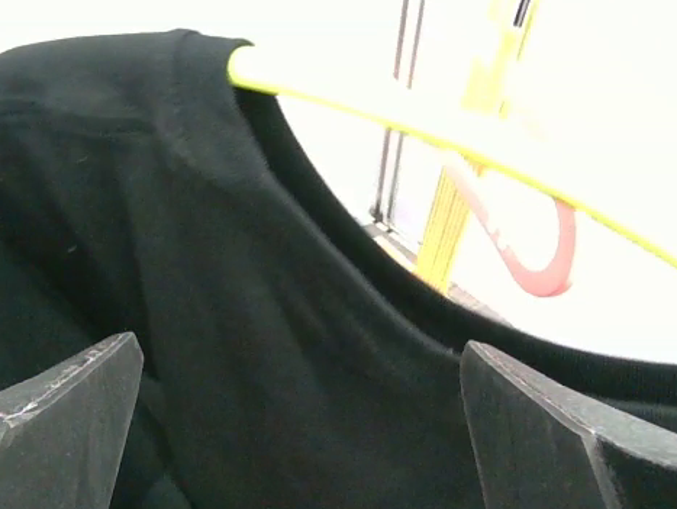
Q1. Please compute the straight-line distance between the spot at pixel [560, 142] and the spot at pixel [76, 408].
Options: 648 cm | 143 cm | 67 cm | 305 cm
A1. 67 cm

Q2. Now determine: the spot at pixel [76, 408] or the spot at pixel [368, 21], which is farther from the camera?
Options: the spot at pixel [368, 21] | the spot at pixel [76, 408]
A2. the spot at pixel [368, 21]

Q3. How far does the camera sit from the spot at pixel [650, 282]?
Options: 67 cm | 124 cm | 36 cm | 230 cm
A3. 67 cm

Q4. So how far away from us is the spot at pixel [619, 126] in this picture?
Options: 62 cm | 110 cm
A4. 62 cm

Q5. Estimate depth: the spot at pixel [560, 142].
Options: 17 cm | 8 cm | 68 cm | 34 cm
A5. 68 cm

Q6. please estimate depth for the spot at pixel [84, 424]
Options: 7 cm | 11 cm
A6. 11 cm

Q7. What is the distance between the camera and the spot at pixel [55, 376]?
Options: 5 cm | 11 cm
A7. 11 cm

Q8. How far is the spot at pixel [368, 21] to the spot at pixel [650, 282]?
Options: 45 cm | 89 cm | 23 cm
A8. 45 cm

